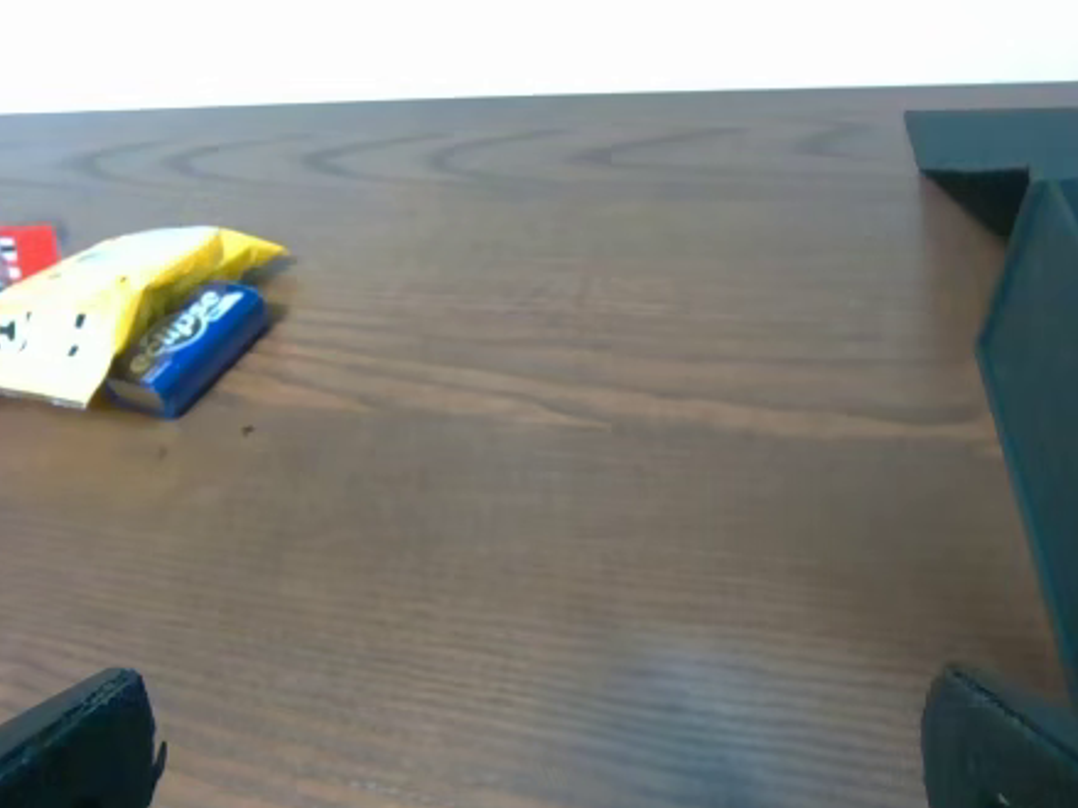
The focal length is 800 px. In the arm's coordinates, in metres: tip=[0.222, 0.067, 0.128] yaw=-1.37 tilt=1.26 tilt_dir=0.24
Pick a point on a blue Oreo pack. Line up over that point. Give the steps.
Blue Oreo pack: pixel (170, 367)
Spot straight below the gripper: below the picture
Offset right in the picture ≈ -0.177 m
Offset up in the picture ≈ 0.238 m
Picture right, in the arm's axes = (cos(yaw), sin(yaw)) = (cos(-1.37), sin(-1.37)) = (0.199, -0.980)
Picture up, in the arm's axes = (-sin(yaw), cos(yaw)) = (0.980, 0.199)
Move = offset right × picture right + offset up × picture up = -0.177 × (0.199, -0.980) + 0.238 × (0.980, 0.199) = (0.198, 0.221) m
Goal = tip + move = (0.222, 0.067) + (0.198, 0.221) = (0.420, 0.288) m
Length of the move = √(0.198² + 0.221²) = 0.297 m
Already lined up (within 0.02 m)? 0.297 ≥ 0.02, so no
